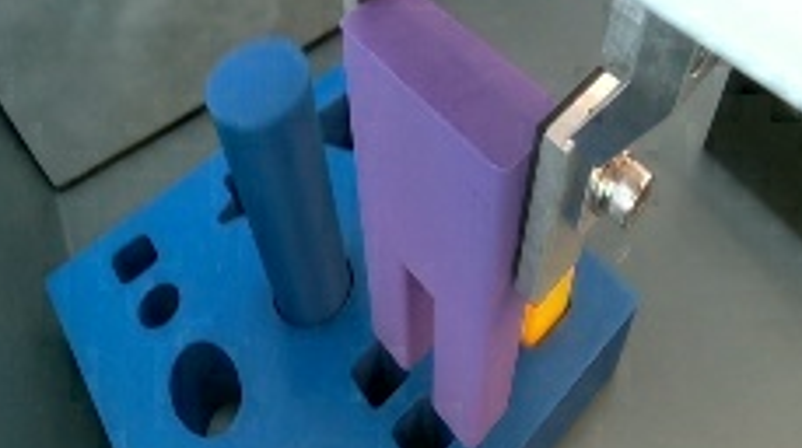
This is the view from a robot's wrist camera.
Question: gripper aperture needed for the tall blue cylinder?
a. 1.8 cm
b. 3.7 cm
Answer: b. 3.7 cm

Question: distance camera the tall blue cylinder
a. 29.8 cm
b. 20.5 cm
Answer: b. 20.5 cm

